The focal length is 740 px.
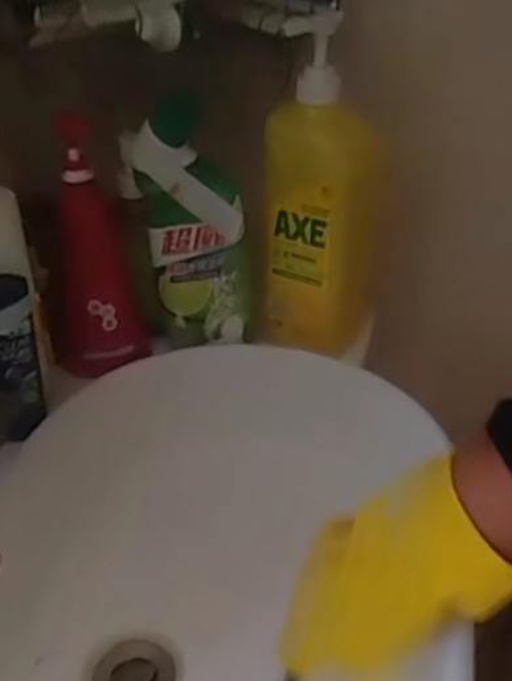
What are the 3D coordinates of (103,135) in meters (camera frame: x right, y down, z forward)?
(-0.124, -0.166, 0.624)

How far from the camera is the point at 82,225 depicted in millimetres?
614

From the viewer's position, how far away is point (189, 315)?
0.66 meters

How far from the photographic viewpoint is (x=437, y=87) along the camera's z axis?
100.6 cm

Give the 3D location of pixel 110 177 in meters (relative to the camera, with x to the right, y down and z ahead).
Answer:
(-0.122, -0.135, 0.638)

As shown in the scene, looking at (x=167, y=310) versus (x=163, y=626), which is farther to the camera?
(x=167, y=310)

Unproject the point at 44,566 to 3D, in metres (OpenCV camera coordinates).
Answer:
(-0.162, 0.173, 0.556)

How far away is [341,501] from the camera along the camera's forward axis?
1.969 feet

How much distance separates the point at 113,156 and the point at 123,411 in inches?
8.37

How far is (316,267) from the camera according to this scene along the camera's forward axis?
63.8cm

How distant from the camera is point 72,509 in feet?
1.90

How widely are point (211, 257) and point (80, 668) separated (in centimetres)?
33.2

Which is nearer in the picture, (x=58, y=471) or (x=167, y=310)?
(x=58, y=471)

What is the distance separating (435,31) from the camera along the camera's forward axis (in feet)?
2.84

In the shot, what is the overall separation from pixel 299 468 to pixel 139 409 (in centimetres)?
14.3

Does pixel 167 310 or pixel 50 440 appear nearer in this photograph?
pixel 50 440

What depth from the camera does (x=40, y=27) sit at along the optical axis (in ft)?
1.75

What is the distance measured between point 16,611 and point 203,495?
16.7cm

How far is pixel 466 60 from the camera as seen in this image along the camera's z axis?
92.1 centimetres

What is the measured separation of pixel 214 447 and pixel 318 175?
9.32 inches

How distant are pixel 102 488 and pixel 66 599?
0.09 m
